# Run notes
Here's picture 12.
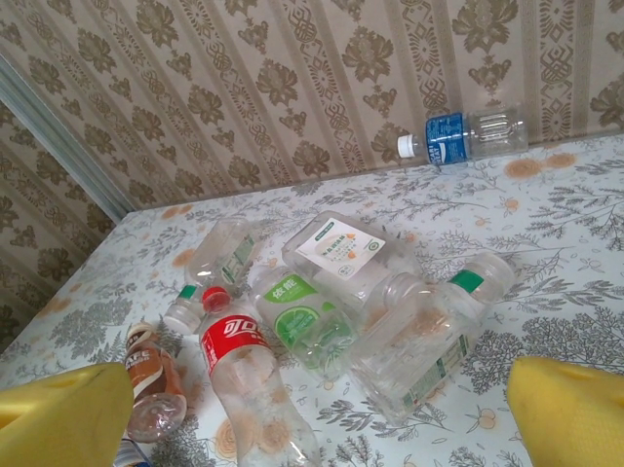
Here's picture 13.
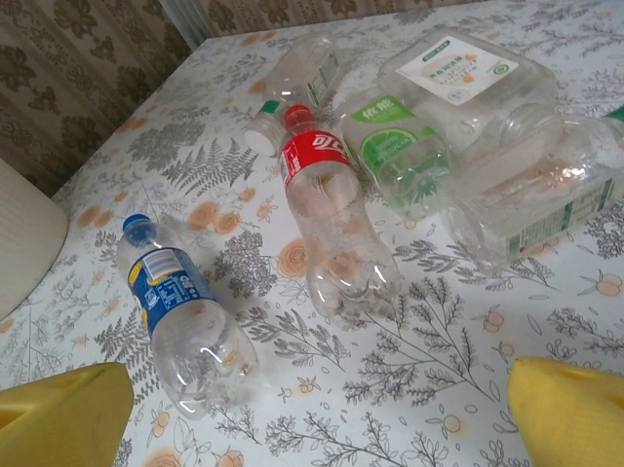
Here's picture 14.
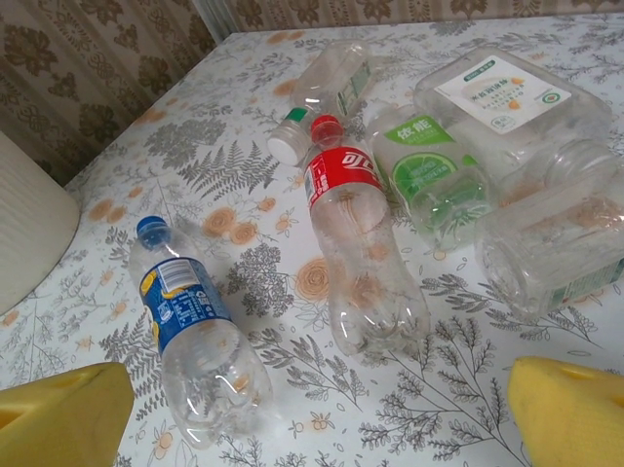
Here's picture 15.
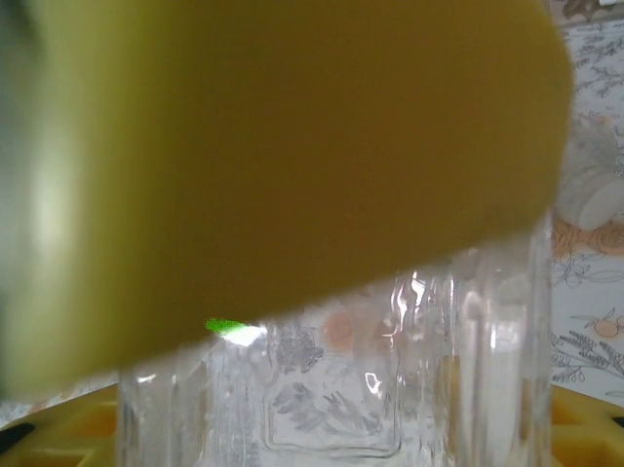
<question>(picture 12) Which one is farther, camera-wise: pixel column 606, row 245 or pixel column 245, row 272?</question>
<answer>Pixel column 245, row 272.</answer>
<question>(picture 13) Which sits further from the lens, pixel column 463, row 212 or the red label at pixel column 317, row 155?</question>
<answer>The red label at pixel column 317, row 155.</answer>
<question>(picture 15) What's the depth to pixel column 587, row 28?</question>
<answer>38 centimeters.</answer>
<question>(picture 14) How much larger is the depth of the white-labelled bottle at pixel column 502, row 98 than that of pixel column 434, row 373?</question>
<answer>6 centimeters.</answer>
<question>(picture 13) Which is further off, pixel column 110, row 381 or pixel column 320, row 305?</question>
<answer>Pixel column 320, row 305.</answer>
